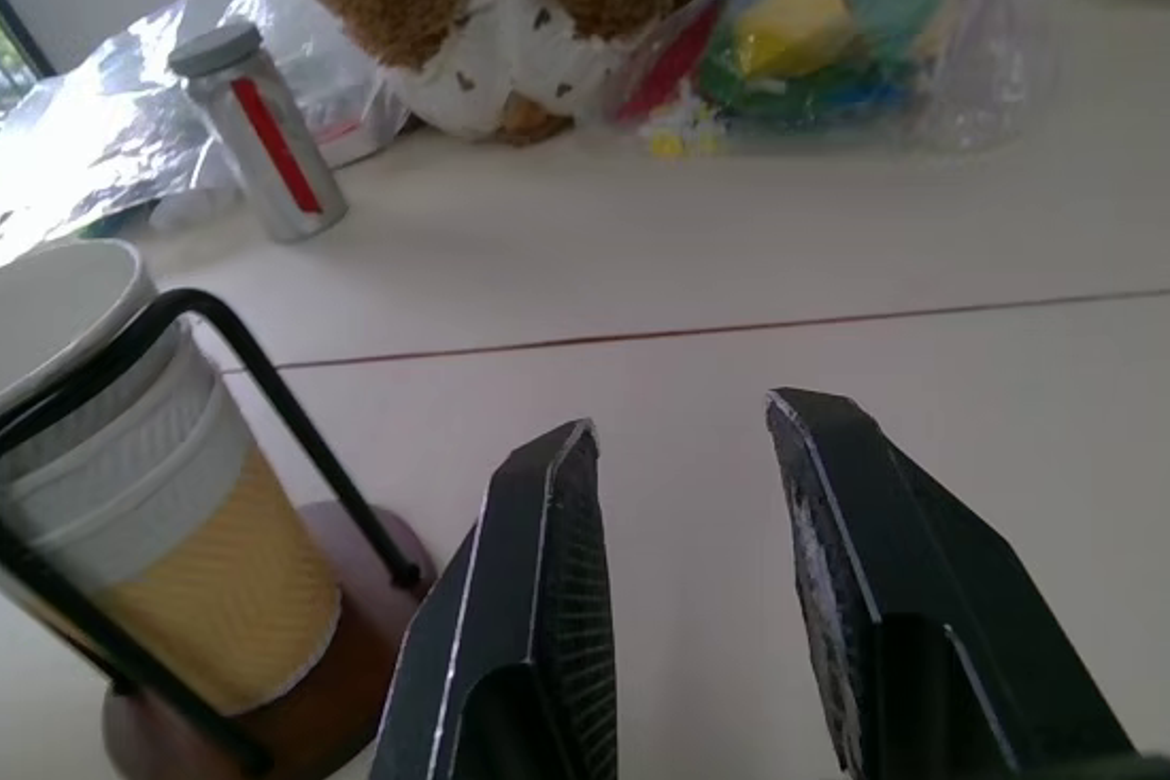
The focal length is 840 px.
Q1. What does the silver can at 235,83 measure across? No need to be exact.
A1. To fit around the silver can at 235,83, the fingers should spread 5 cm.

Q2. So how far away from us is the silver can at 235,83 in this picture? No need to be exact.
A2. The silver can at 235,83 is at a depth of 44 cm.

